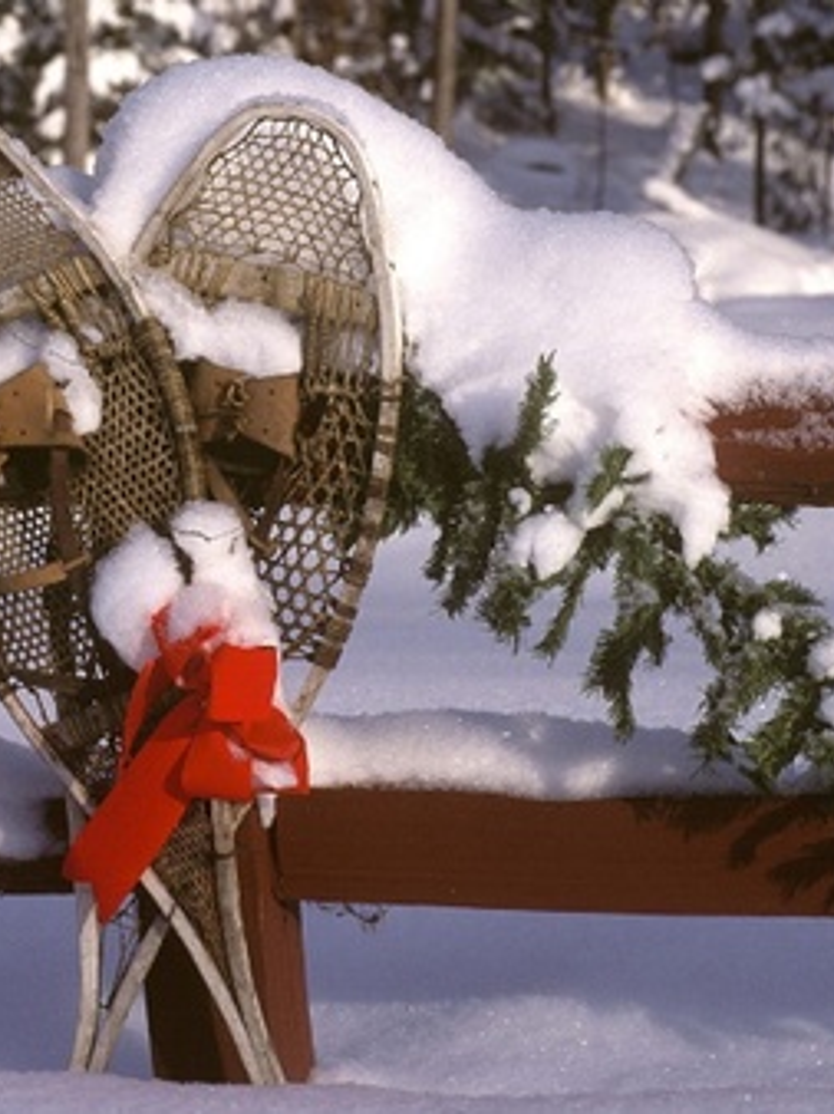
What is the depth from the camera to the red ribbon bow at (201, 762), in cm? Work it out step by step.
Edge pixels: (215, 624), (107, 922)
True span parallel to the image plane ≈ 35.3 cm
Apparent span = √((215 − 107)² + (922 − 624)²) = 317 px
Focal length ≈ 2180 px
Distance from the camera = focal length × true span ÷ apparent span = 2180 × 35.3 ÷ 317 = 242.8 cm
